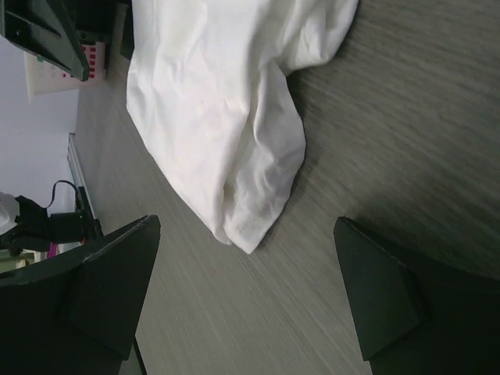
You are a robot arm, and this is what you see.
Left or right: where is the white cloth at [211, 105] relative to the jaws?
Answer:
left
How far ahead of the fingertips, along the approach axis, is the white cloth? Measure in cm.
Answer:
7.6
